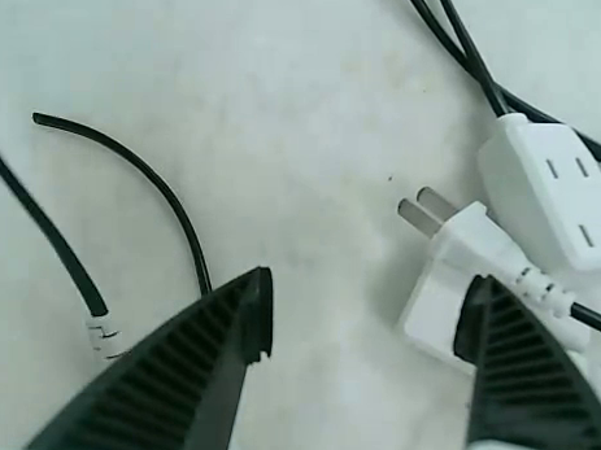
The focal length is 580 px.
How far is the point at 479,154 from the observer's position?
183 millimetres

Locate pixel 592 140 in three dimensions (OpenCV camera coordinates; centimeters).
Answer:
(9.3, -2.7, 18.5)

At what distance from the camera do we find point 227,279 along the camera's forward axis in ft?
0.655

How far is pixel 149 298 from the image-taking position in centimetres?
20.3

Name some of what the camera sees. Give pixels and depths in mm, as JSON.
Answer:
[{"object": "two-prong plug", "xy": [454, 274], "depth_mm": 168}]

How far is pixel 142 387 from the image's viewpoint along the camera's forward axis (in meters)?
0.095

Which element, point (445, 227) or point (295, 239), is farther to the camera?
point (295, 239)

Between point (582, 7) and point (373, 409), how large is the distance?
0.154 metres

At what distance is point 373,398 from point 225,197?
0.276 ft

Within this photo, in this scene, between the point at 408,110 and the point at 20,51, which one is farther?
the point at 20,51

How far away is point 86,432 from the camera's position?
85 mm

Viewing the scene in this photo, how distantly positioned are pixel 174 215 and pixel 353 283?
0.223ft

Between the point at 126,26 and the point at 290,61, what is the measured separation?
68mm

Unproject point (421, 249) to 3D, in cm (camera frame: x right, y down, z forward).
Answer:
(4.0, 0.8, 19.1)

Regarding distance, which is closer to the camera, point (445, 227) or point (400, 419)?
point (445, 227)

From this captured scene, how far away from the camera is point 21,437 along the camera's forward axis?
0.199 m

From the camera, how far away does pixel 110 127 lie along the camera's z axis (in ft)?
0.726

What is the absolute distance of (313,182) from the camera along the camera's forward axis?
203mm
